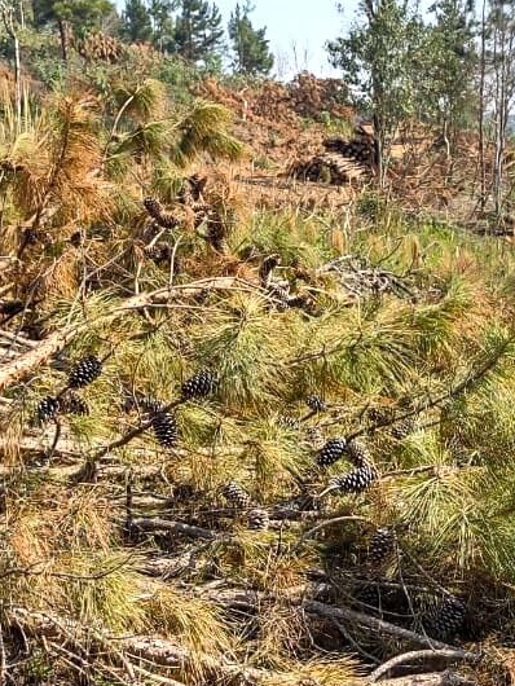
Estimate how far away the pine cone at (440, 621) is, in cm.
273.4
